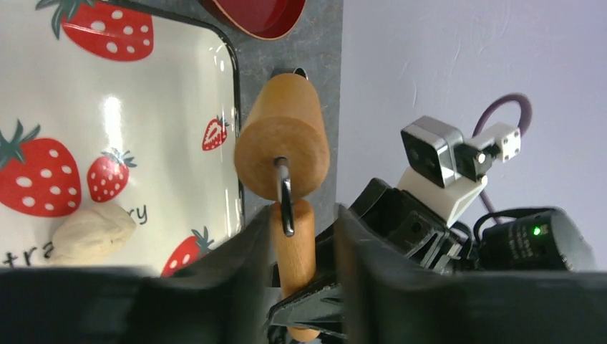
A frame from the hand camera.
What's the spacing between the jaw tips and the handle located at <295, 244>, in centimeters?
Roughly 4.4 cm.

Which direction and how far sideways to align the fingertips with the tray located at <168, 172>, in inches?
It's 5.0 in to the left.

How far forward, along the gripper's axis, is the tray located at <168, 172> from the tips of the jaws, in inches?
4.0 in in the pointing direction.

